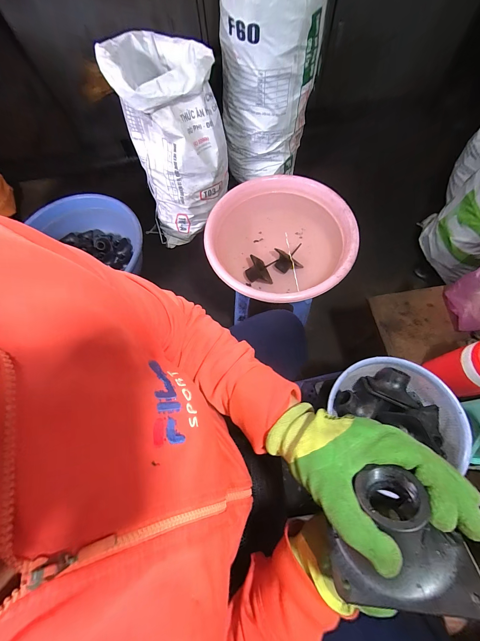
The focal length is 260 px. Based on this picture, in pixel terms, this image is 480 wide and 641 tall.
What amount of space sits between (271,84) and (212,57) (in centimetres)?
24.8

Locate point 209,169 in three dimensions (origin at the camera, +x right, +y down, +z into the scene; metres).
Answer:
(-0.132, -0.647, 1.121)

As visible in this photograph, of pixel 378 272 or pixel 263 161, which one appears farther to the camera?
pixel 378 272

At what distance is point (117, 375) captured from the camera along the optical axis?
0.604ft

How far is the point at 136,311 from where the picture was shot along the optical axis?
9.42 inches

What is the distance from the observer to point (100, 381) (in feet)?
0.57

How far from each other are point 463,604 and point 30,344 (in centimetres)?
30.3

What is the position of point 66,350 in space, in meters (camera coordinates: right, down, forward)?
(-0.106, 0.018, 0.161)

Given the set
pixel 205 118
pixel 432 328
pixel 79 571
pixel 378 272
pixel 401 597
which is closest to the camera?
pixel 79 571

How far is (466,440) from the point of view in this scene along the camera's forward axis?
1.690 ft

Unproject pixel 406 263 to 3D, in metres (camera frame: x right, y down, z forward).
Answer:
(0.909, -0.312, 1.436)

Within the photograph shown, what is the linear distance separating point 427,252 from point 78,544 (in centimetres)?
158.6

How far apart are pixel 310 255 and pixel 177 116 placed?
2.453ft

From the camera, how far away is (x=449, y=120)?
129.9 centimetres

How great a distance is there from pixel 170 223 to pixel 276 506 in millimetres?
1319

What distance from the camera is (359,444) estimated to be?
203 millimetres

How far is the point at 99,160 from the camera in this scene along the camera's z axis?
1.57 metres

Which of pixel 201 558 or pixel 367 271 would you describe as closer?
pixel 201 558

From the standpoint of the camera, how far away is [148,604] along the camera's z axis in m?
0.15

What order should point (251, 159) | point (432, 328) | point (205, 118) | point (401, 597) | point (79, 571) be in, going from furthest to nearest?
point (251, 159) → point (205, 118) → point (432, 328) → point (401, 597) → point (79, 571)

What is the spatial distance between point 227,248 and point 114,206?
857 millimetres

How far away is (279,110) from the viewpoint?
3.712ft

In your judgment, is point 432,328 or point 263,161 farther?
point 263,161
